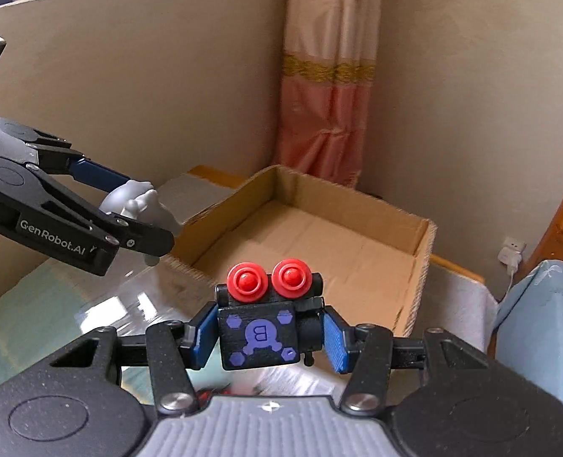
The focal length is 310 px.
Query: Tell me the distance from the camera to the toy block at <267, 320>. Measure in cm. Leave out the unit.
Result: 12.2
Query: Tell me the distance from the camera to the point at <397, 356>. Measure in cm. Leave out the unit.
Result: 8.8
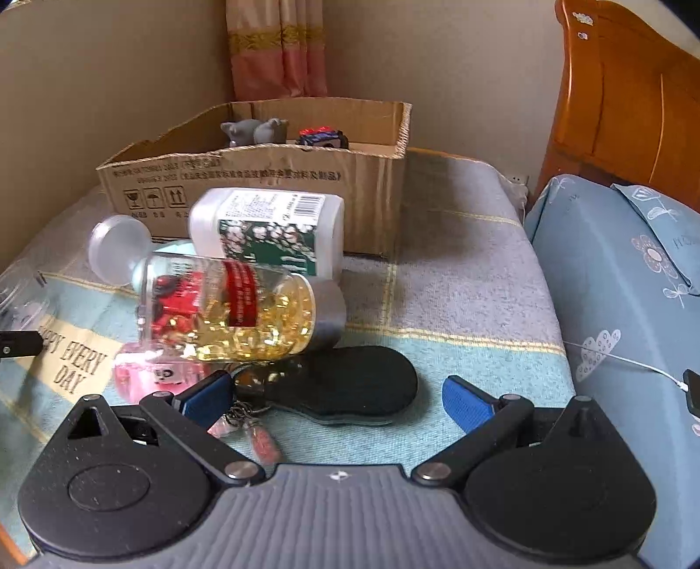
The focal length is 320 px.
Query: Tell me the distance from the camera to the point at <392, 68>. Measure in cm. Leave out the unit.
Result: 81.3
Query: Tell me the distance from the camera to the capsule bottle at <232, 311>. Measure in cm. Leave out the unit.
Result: 13.1
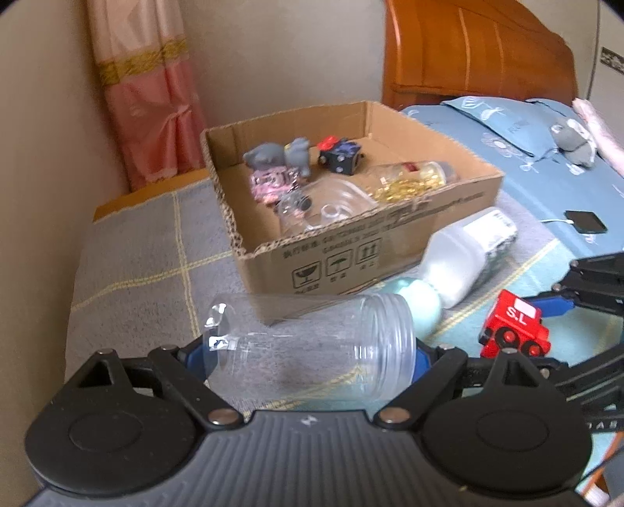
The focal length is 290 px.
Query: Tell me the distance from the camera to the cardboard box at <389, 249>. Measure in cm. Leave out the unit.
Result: 21.3
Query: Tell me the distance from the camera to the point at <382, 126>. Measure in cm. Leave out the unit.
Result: 37.8
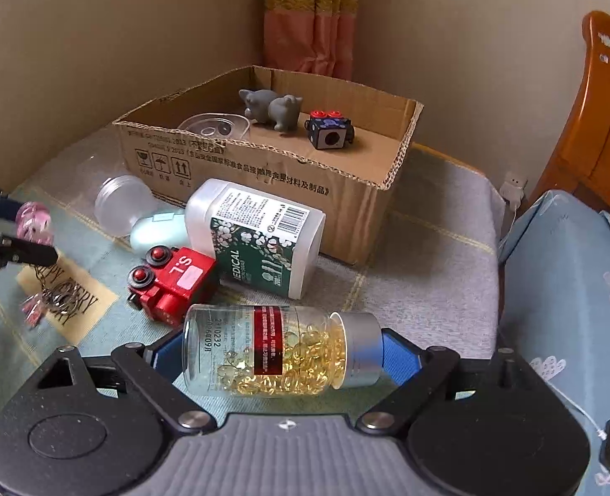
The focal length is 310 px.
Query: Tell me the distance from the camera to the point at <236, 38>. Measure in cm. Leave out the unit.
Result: 64.8
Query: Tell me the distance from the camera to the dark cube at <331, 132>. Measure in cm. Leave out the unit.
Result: 32.7
